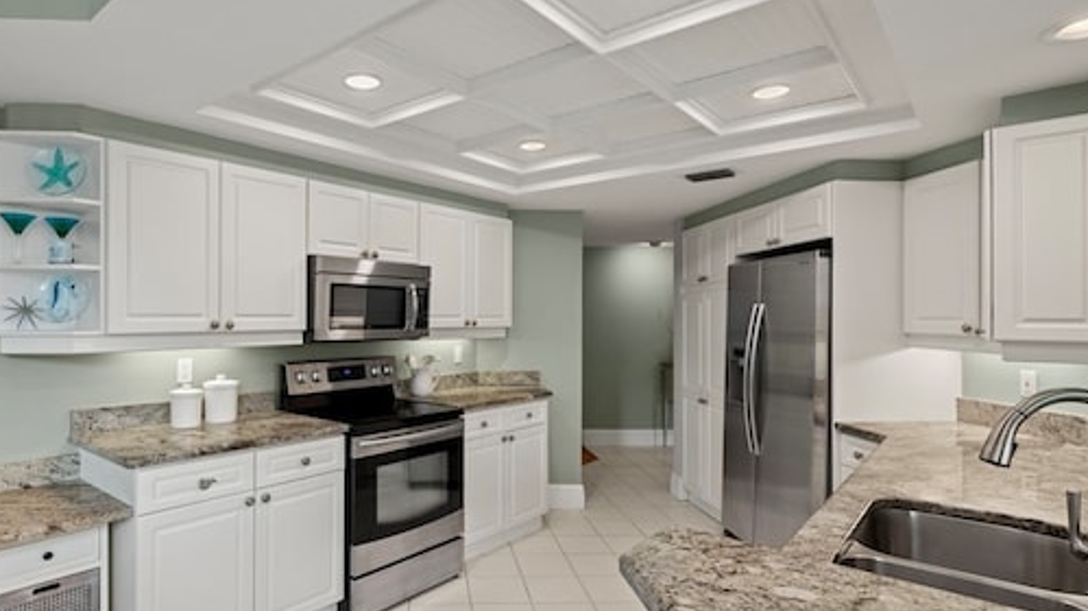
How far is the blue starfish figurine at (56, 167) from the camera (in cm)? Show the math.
Edges: (32, 168), (83, 168)
Real size: about 20.4 cm
Apparent size = 83 - 32 = 51 px
Focal length: about 600 px
Distance = focal length * real size / apparent size = 600 * 20.4 / 51 = 240.0 cm
